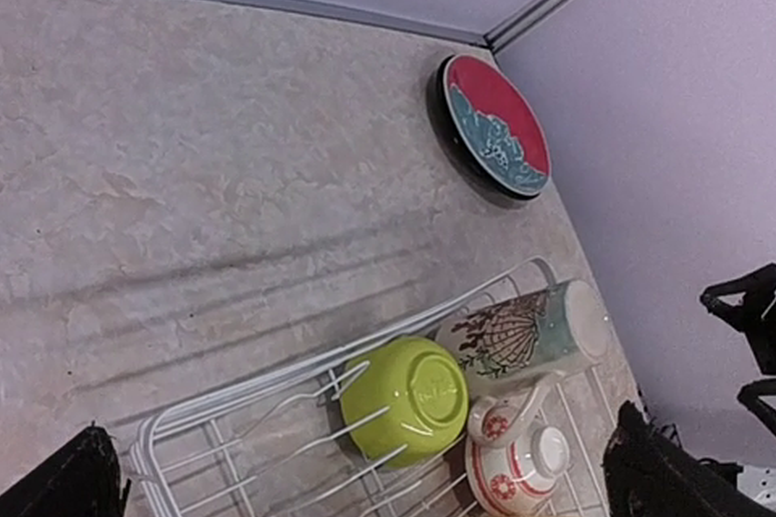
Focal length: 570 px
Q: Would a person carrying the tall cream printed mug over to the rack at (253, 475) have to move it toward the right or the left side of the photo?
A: Left.
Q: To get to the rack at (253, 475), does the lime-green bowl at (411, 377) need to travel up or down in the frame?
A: Down.
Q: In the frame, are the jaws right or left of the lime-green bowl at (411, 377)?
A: Left.
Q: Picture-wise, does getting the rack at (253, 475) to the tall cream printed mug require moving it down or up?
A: Up.
